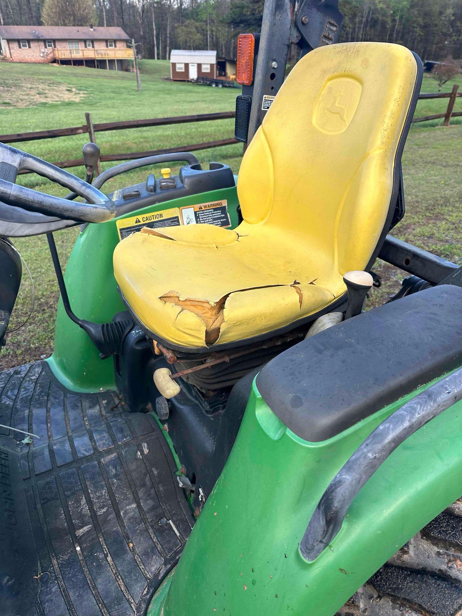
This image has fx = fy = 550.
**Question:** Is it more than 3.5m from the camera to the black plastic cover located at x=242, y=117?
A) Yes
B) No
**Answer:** B

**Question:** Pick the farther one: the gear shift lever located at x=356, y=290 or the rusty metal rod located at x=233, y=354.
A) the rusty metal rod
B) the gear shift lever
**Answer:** A

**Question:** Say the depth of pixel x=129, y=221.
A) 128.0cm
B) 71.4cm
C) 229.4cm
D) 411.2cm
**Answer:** A

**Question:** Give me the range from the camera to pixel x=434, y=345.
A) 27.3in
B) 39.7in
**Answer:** A

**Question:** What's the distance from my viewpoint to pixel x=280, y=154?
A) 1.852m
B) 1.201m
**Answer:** B

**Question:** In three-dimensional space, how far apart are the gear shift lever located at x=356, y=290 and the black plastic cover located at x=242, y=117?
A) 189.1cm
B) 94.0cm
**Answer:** B

